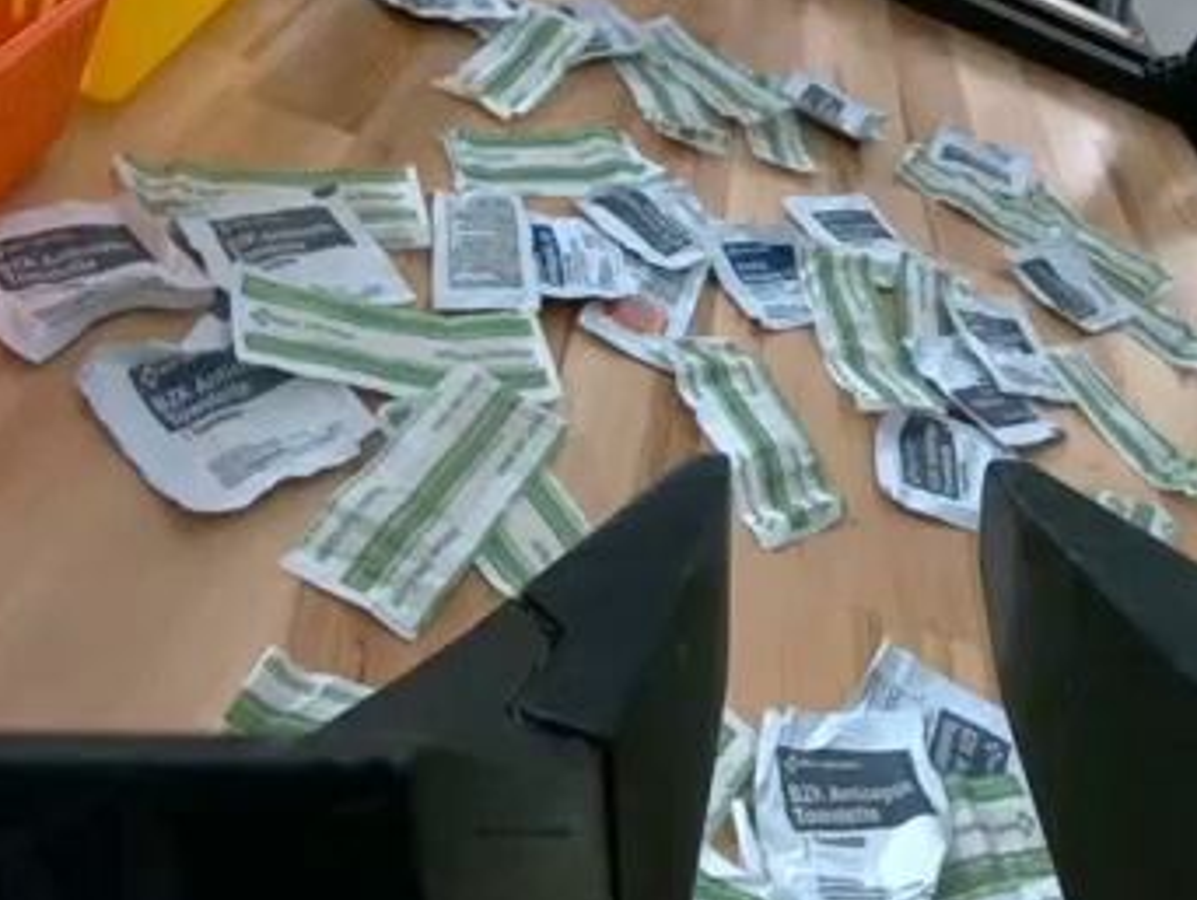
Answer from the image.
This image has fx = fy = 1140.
Tell me how wide the green-striped adhesive bandage packet at [383, 551] is. (Unit: millimeters) 33
